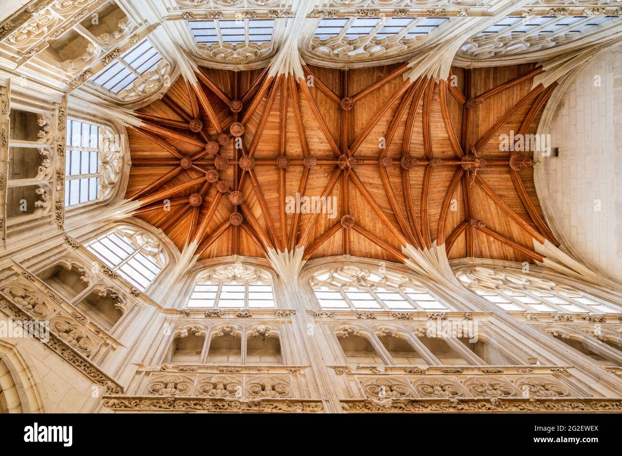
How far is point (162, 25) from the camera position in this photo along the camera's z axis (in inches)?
391

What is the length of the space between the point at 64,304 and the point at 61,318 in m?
0.41

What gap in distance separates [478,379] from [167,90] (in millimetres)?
15706

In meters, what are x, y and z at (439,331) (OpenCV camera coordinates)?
(3.78, 3.03, 9.66)

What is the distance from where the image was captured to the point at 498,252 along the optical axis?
1648 centimetres

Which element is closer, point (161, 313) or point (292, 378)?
point (292, 378)

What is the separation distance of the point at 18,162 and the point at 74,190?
9.78ft

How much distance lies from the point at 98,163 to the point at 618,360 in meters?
17.6

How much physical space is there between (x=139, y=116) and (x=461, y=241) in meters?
16.2

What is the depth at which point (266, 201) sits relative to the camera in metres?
16.6

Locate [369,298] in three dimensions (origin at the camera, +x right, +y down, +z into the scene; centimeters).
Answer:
(211, 254, 1194)

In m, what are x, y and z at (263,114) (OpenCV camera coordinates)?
(-2.19, -5.27, 15.34)

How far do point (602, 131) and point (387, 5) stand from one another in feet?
32.7

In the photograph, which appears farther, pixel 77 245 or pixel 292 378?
pixel 77 245

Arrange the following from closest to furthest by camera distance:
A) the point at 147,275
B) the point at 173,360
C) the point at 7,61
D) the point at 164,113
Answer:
the point at 7,61 < the point at 173,360 < the point at 147,275 < the point at 164,113

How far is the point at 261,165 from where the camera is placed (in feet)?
54.1

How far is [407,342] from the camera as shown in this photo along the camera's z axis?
930cm

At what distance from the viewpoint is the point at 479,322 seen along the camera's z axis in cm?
991

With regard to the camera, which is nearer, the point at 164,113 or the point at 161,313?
the point at 161,313

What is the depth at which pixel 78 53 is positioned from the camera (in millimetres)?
8078

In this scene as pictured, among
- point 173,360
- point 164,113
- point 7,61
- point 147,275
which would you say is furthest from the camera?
point 164,113

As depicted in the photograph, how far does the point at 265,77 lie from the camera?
14266 mm

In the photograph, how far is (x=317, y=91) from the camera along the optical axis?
15281 mm
